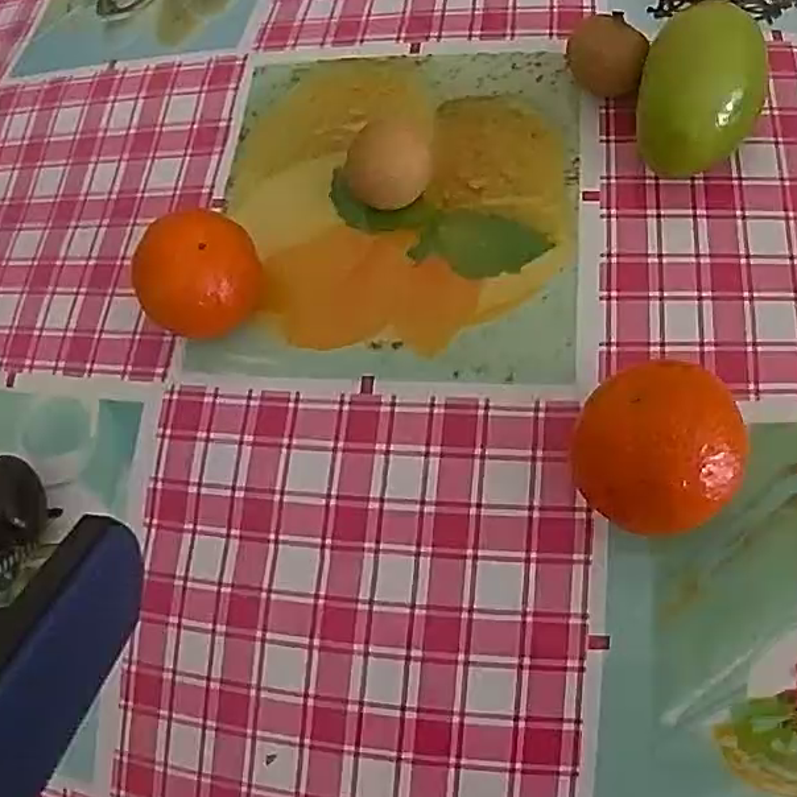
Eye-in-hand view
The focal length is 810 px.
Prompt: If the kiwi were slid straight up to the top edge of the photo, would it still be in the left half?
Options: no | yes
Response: no

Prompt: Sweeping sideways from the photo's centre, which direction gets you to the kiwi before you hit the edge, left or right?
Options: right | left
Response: right

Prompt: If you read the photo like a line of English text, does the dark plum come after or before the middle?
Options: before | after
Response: before

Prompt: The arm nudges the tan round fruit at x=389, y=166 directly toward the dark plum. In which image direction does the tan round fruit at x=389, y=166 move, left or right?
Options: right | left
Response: left

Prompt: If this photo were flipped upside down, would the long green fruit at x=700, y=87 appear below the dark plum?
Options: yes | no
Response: yes

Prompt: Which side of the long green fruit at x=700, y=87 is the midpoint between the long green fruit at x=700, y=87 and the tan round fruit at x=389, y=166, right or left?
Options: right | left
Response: left

